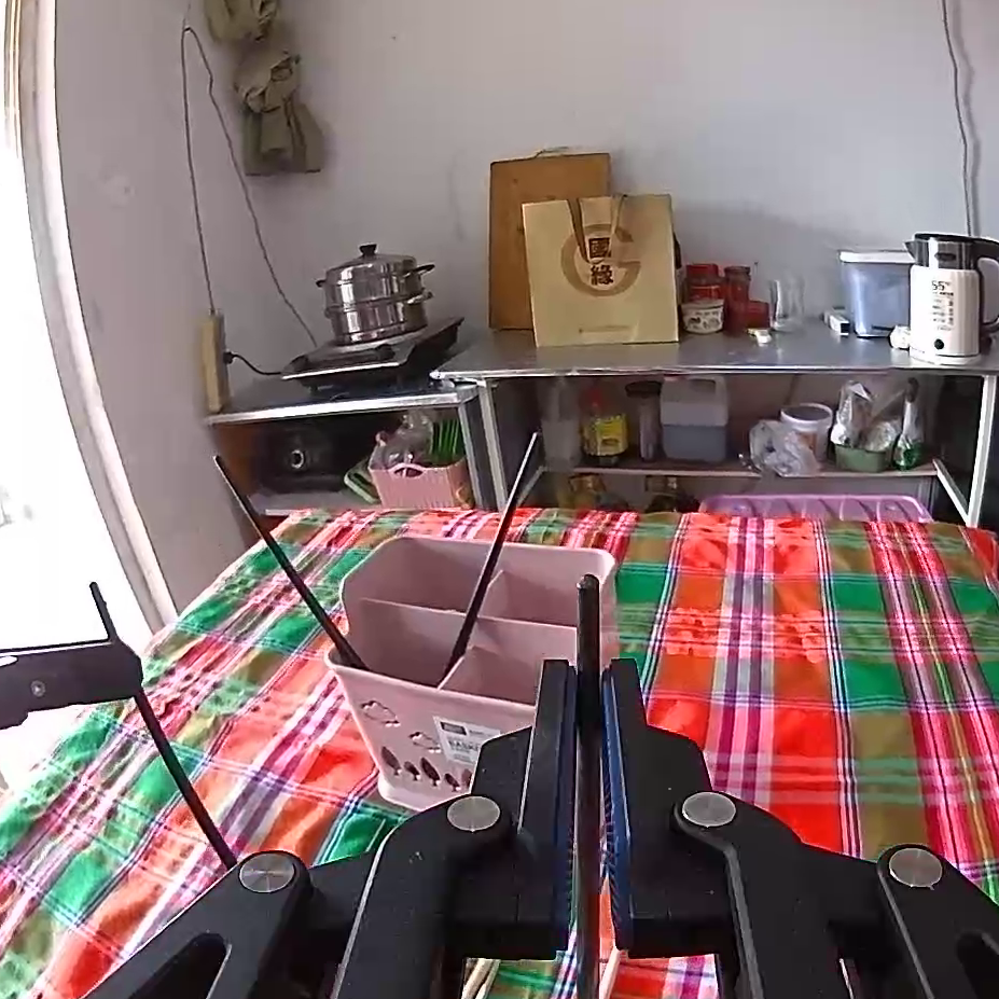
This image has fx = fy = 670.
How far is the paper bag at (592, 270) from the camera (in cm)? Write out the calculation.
Real span ≈ 30.5 cm
Edges: (528, 274), (674, 267)
Span in the image = √((674 − 528)² + (274 − 267)²) = 146 px
Distance = focal length × real span ÷ span in the image = 670 × 30.5 ÷ 146 = 140.0 cm
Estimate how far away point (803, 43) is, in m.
1.212
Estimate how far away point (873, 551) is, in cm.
57.4
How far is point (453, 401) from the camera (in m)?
1.278
